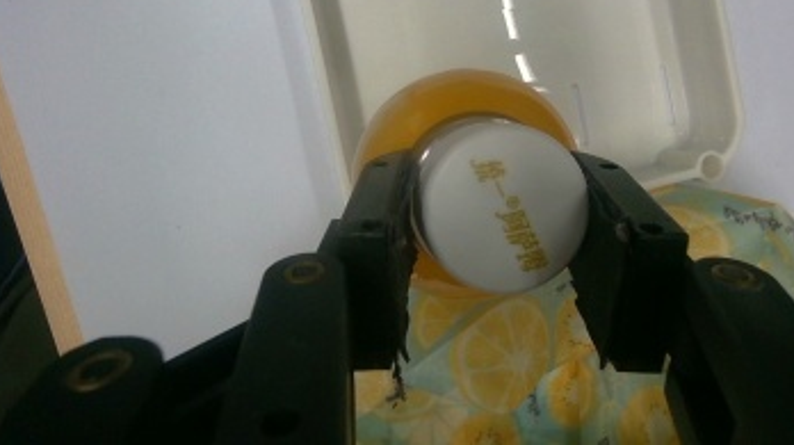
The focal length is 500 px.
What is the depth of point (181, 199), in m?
0.250
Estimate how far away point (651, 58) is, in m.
0.284
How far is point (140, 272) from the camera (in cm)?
24.9
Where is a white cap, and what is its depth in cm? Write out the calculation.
Position in the image: (503, 204)
Edge pixels: (501, 119), (501, 290)
Size in pixels = 290 - 119 = 171 px
Actual size ≈ 3.1 cm
Distance from the camera = focal length * actual size / size in pixels = 500 * 3.1 / 171 = 9.1 cm
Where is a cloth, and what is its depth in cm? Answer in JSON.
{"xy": [509, 384], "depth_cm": 18.7}
